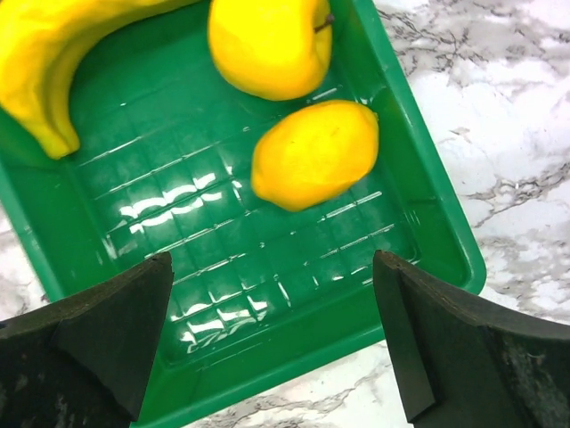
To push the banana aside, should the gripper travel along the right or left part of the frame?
left

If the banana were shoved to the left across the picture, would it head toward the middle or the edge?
the edge

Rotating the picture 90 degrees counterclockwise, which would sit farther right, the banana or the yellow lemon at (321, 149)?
the yellow lemon

